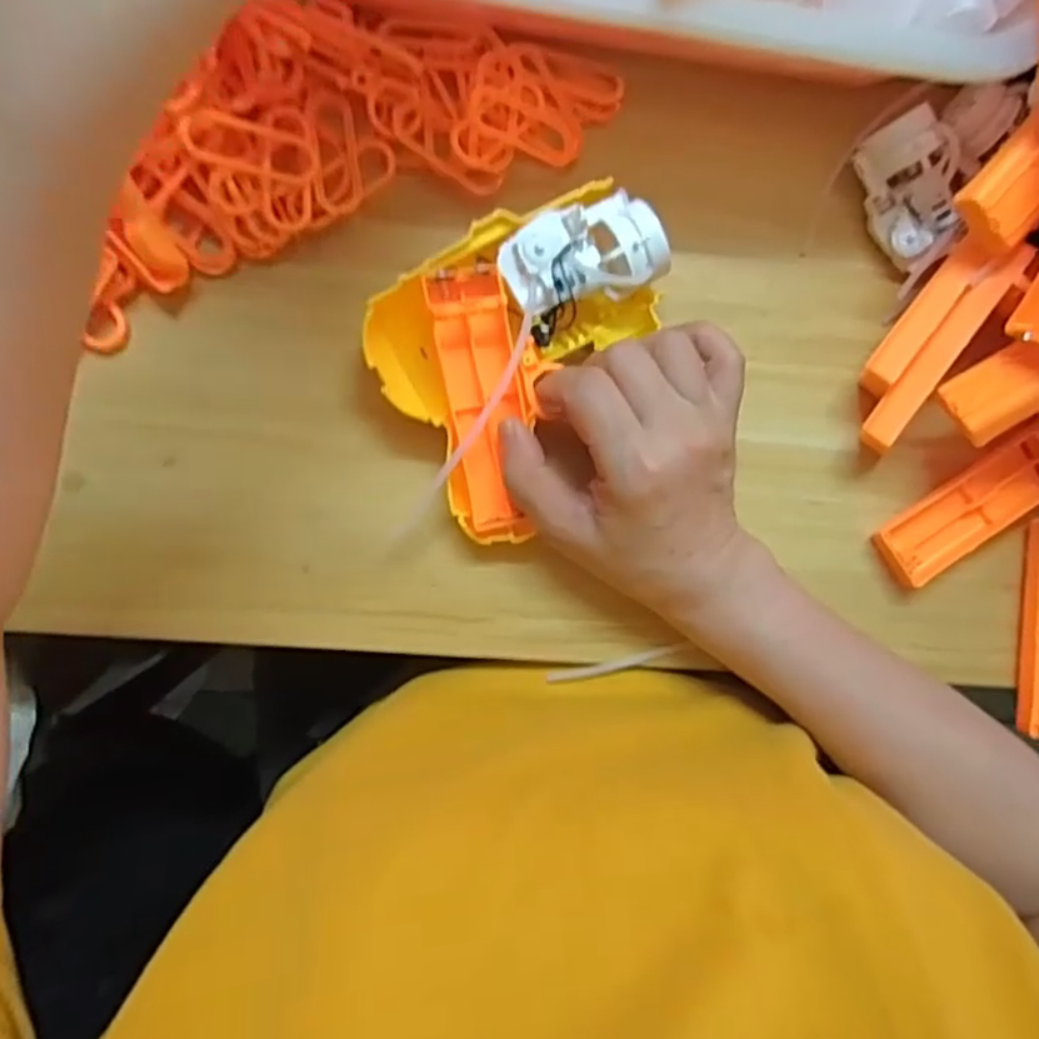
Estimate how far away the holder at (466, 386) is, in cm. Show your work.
Opposite edges: (470, 268), (499, 539)
Real span ≈ 11.9 cm
Span in the image = √((499 − 470)² + (539 − 268)²) = 273 px
Focal length ≈ 810 px
Depth = focal length × real span ÷ span in the image = 810 × 11.9 ÷ 273 = 35.3 cm
